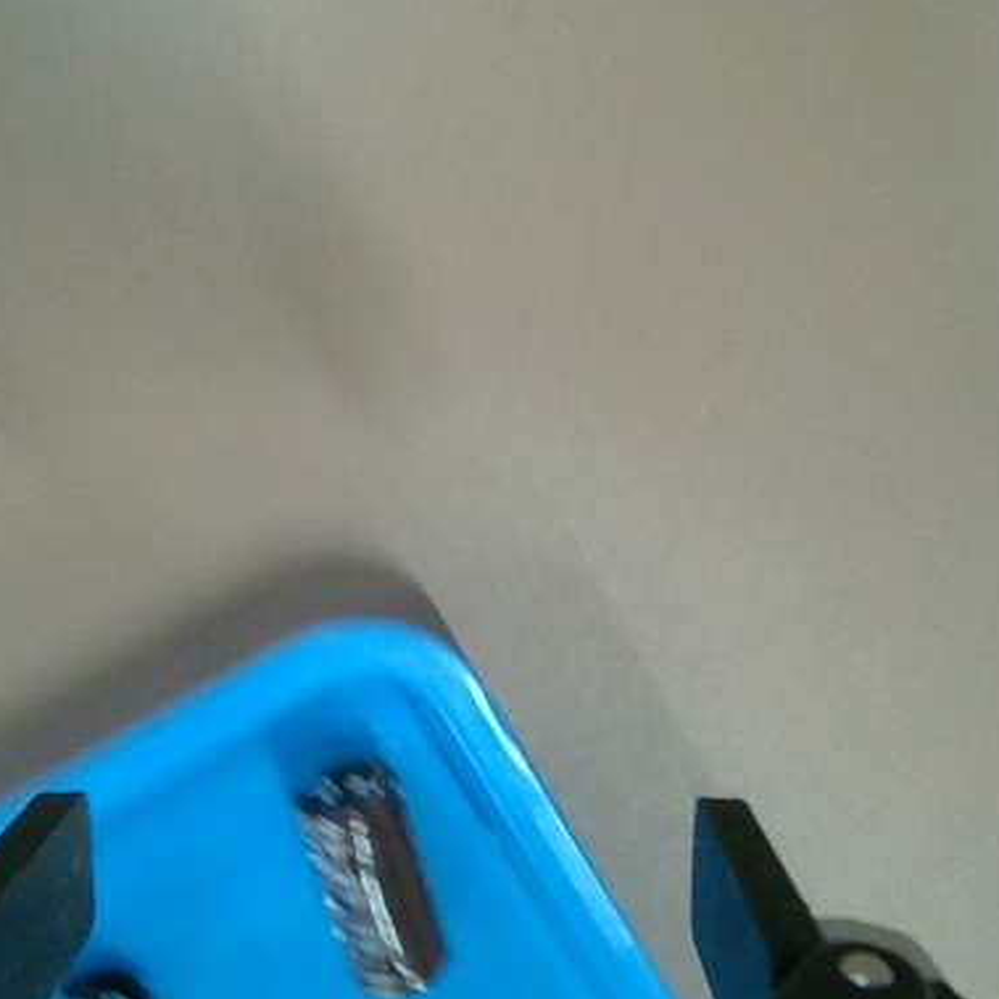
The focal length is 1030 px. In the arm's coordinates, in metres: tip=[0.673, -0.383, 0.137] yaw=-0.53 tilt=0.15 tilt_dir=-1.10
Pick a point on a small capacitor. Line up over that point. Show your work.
Small capacitor: at (351, 813)
Going straight down, the gripper lands at: (368, 646)
Gap right in the picture ≈ -0.007 m
Gap up in the picture ≈ -0.056 m
Picture right, in the arm's axes = (cos(yaw), sin(yaw)) = (cos(-0.53), sin(-0.53)) = (0.863, -0.506)
Picture up, in the arm's axes = (-sin(yaw), cos(yaw)) = (0.506, 0.863)
Move = gap right * picture right + gap up * picture up = -0.007 * (0.863, -0.506) + (-0.056) * (0.506, 0.863) = (-0.034, -0.045) m
Target = tip + move = (0.673, -0.383) + (-0.034, -0.045) = (0.639, -0.428) m
Distance to move = sqrt((-0.034)^2 + (-0.045)^2) = 0.056 m
Already lined up (within 0.02 m)? 0.056 >= 0.02, so no
